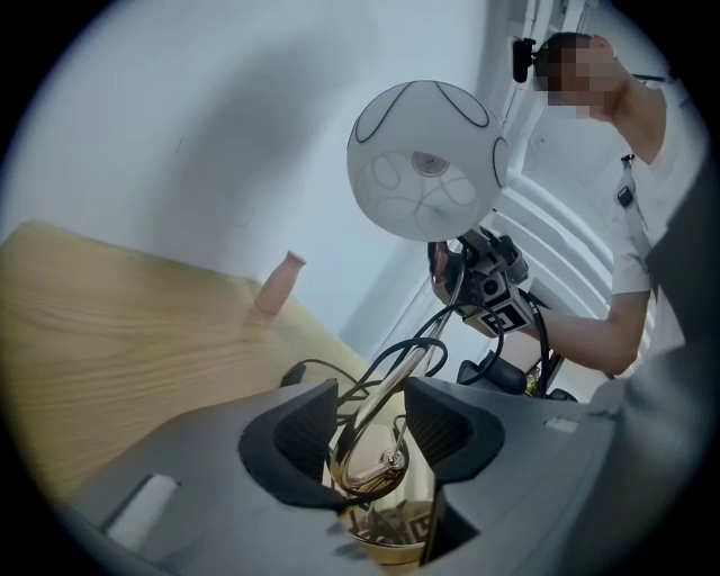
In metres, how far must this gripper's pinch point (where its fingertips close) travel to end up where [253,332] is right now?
0.227

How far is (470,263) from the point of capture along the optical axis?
0.214 meters

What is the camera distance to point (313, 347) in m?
0.326

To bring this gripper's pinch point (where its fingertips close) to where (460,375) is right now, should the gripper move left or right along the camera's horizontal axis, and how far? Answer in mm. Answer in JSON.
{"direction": "right", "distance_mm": 535}

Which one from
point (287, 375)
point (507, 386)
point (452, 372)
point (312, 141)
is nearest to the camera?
point (287, 375)

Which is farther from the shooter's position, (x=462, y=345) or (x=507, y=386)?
(x=462, y=345)

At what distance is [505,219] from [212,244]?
5.853 ft

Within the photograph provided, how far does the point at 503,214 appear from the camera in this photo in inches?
39.67

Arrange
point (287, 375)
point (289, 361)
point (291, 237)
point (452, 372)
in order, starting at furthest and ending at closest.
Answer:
1. point (452, 372)
2. point (291, 237)
3. point (289, 361)
4. point (287, 375)

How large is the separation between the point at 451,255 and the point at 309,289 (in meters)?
0.567

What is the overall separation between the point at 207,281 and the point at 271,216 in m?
0.197

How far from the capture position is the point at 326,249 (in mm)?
610

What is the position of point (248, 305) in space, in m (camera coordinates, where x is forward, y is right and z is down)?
(0.294, -0.223, 0.034)

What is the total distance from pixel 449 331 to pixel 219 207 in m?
1.386

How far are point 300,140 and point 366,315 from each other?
1.192 m

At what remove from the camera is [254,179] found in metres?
0.261

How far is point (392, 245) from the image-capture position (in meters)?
1.267

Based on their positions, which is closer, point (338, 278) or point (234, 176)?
point (234, 176)

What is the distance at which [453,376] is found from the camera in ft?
3.531

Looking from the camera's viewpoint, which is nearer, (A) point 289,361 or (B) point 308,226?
(A) point 289,361

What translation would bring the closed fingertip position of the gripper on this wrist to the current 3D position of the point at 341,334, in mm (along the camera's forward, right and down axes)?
(1267, -182, 335)

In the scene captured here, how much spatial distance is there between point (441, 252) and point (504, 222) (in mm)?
1538

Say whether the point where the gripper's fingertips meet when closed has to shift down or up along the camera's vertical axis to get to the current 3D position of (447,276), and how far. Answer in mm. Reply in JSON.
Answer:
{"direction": "up", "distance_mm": 69}

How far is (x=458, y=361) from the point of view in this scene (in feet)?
3.666

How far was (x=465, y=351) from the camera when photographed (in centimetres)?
113.1

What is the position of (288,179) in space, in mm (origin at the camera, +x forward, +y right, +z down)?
(322, -164, -242)

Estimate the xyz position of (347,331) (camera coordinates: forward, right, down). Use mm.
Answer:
(1362, -125, 355)
